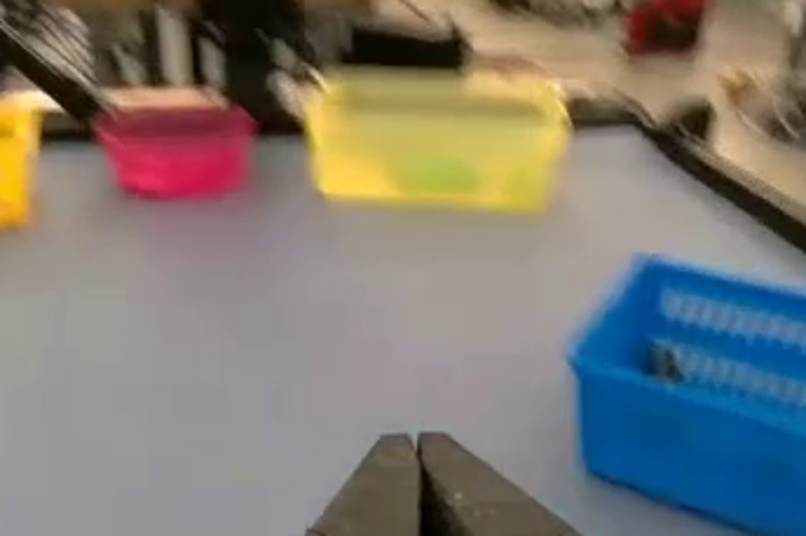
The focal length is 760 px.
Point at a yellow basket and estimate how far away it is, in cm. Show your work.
Position in the image: (427, 136)
Edge pixels: (307, 131), (566, 145)
Apparent size = sqrt((566 - 307)^2 + (145 - 131)^2) = 259 px
Real size ≈ 18.2 cm
Distance = focal length * real size / apparent size = 760 * 18.2 / 259 = 53.4 cm
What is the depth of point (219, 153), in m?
0.564
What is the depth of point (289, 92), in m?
0.695
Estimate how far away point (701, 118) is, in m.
0.701
